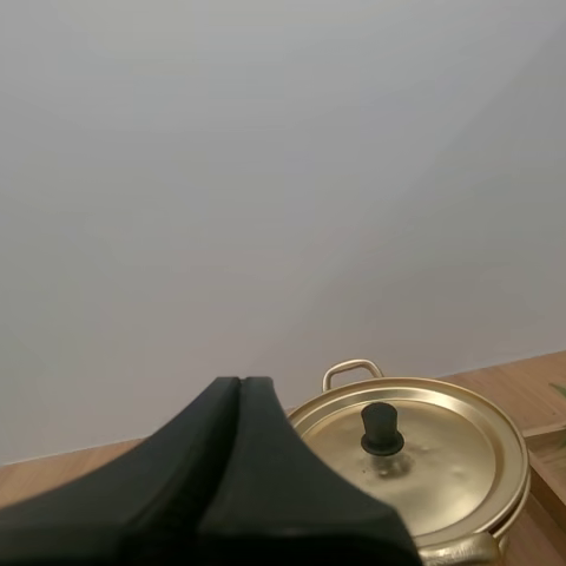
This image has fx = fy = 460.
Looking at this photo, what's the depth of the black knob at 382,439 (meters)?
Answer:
The camera is 0.293 meters from the black knob at 382,439.
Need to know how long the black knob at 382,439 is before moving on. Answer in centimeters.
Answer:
Roughly 3.3 centimeters at its longest.
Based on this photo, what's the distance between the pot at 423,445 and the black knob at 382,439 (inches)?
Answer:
About 1.1 inches, straight-line.
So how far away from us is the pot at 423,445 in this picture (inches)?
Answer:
Somewhere near 11.7 inches.
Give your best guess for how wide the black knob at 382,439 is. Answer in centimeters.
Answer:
Just about 2.1 centimeters.
